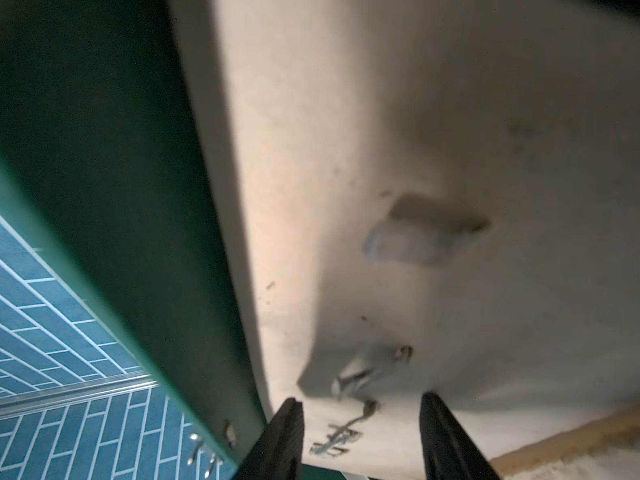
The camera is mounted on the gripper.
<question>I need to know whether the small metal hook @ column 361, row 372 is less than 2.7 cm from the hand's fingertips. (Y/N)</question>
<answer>Y</answer>
